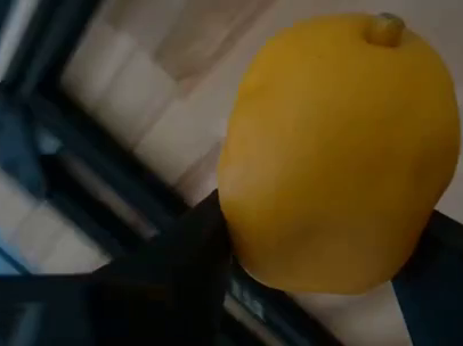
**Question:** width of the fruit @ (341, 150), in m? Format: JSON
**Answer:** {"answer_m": 0.043}

